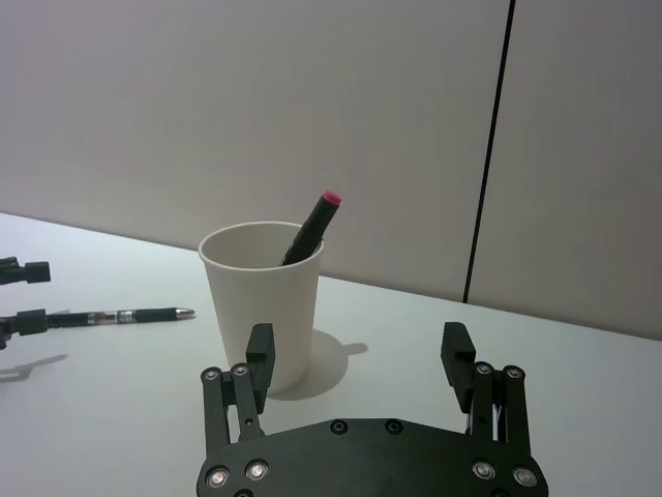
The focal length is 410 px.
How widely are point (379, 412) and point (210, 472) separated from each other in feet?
0.683

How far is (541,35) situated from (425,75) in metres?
0.096

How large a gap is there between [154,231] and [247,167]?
19.2cm

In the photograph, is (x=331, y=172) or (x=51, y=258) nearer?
(x=331, y=172)

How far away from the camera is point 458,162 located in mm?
387

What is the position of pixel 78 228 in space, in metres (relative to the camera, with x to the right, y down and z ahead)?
(-0.391, -0.031, 0.619)

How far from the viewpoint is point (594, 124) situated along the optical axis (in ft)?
1.103

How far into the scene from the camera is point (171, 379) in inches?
12.63

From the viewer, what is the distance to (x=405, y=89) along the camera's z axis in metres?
0.379

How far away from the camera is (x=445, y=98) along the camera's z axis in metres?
0.370

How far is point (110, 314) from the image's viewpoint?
1.271ft

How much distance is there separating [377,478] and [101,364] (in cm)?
31.3

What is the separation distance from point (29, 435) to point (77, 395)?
0.038 m

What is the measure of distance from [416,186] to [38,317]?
0.349 meters

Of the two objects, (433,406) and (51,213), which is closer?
(433,406)

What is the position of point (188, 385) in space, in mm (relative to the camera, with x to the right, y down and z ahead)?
(-112, 107, 315)

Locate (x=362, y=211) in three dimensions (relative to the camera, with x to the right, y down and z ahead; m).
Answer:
(0.032, -0.040, 0.444)

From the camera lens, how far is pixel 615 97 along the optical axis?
32.4cm

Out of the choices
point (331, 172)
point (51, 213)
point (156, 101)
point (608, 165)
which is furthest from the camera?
point (51, 213)

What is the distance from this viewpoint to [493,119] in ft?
1.191

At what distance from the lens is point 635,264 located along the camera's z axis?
36.7 cm

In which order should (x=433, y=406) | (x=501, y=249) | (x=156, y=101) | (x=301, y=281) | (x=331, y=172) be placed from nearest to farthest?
(x=301, y=281)
(x=433, y=406)
(x=501, y=249)
(x=331, y=172)
(x=156, y=101)

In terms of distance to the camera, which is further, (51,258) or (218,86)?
(51,258)
